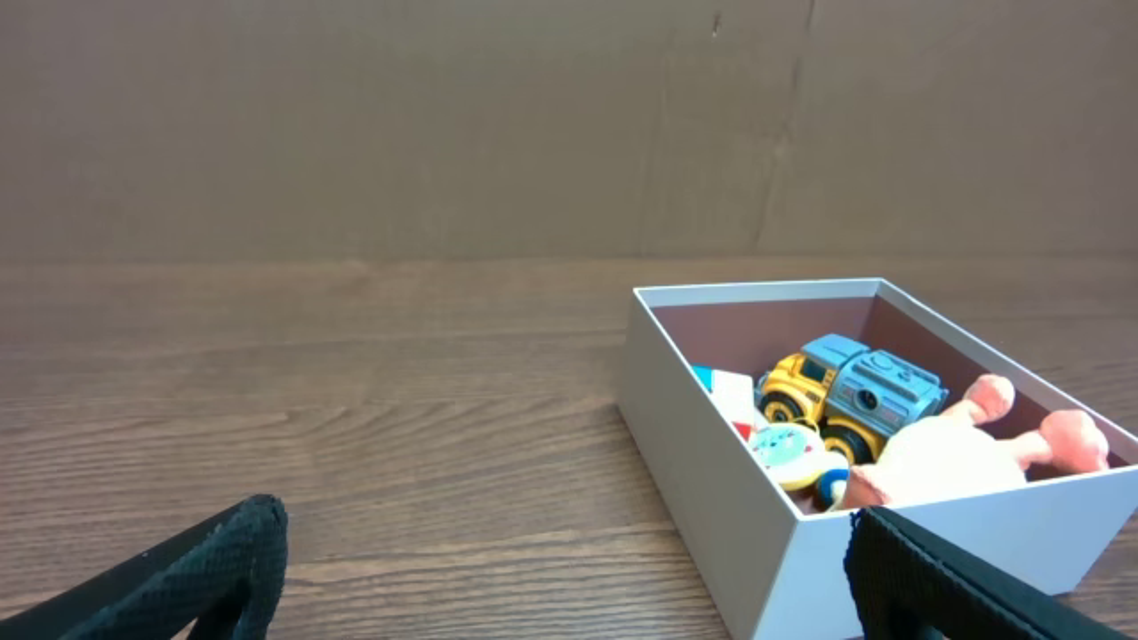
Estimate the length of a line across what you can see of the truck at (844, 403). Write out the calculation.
True size: about 6.3 cm
Endpoints: (825, 441), (873, 350)
Size in the image = sqrt((873 - 825)^2 + (441 - 350)^2) = 103 px
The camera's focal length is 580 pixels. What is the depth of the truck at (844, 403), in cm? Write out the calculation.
Distance = focal length * true size / size in the image = 580 * 6.3 / 103 = 35.5 cm
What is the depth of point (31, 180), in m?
0.49
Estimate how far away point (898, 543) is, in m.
0.08
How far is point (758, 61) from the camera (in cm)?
56.6
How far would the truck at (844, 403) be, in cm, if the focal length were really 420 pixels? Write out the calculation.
Distance = focal length * true size / size in the image = 420 * 6.3 / 103 = 25.7 cm
